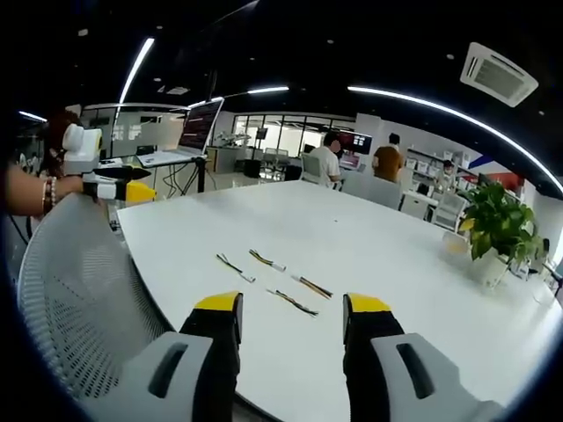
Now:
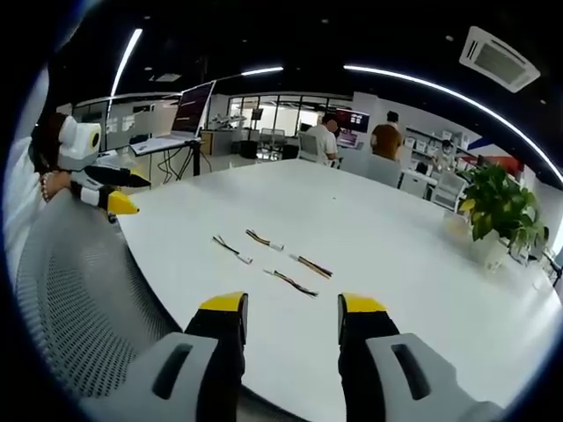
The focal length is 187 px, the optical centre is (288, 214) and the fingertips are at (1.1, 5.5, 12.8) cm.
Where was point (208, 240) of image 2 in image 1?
[211, 257]
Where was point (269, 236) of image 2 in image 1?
[271, 257]
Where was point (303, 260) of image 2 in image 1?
[305, 280]
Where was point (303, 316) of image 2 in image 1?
[303, 334]
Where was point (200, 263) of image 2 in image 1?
[203, 279]
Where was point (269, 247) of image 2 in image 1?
[272, 267]
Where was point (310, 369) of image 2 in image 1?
[309, 383]
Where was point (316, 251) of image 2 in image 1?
[317, 272]
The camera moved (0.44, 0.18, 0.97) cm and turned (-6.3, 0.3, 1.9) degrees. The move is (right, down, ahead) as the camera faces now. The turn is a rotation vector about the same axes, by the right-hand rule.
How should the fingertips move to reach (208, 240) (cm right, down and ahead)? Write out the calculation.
In image 1: (211, 257)
Lens distortion: small
Corrected for the turn = (211, 257) rotated by (6.3, -0.3, -1.9) degrees = (212, 238)
Parallax in x = 212 - 208 = 4 px, too small to triangulate
Depth by eye ~ 33.5 cm
Right of the camera ~ -15.6 cm
Down from the camera ~ 5.1 cm
Offset = (right, down, depth) - fingertips = (-15.6, 5.1, 33.5) - (1.1, 5.5, 12.8) = (-16.7, -0.4, 20.7) cm
Would closing now pinch that exact spot? no
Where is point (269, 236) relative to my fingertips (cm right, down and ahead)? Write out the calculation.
In image 1: (271, 257)
Lens distortion: small
Corrected for the turn = (271, 257) rotated by (6.3, -0.3, -1.9) degrees = (271, 236)
Parallax in x = 271 - 269 = 2 px, too small to triangulate
Depth by eye ~ 37.9 cm
Right of the camera ~ -3.9 cm
Down from the camera ~ 4.7 cm
Offset = (right, down, depth) - fingertips = (-3.9, 4.7, 37.9) - (1.1, 5.5, 12.8) = (-5.0, -0.8, 25.1) cm
Would closing now pinch that exact spot? no
